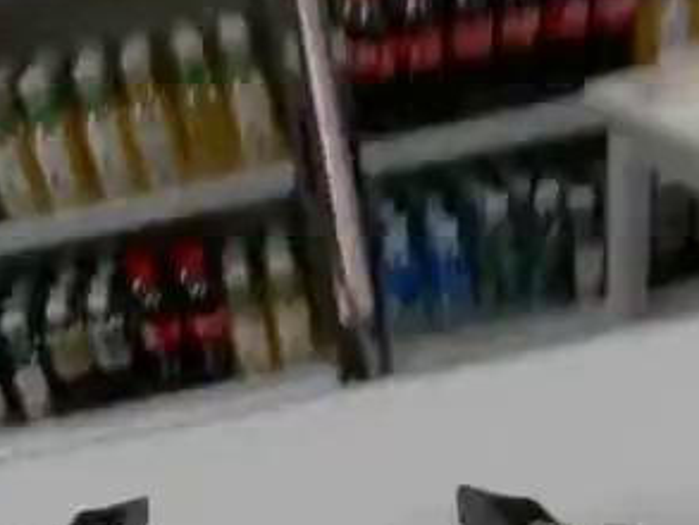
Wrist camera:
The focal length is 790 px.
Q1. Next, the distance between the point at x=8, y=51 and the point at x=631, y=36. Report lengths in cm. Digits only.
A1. 100.6

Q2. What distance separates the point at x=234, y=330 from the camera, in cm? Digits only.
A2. 123.8

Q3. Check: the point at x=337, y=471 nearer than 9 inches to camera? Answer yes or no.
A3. No

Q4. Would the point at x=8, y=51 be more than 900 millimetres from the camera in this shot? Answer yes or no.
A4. Yes

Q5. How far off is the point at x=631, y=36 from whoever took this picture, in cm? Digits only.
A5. 122.8

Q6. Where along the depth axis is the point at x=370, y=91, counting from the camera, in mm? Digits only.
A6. 1198

